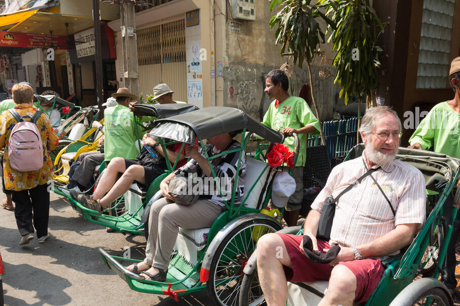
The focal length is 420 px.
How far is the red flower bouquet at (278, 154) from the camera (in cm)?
376.6
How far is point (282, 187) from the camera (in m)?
3.986
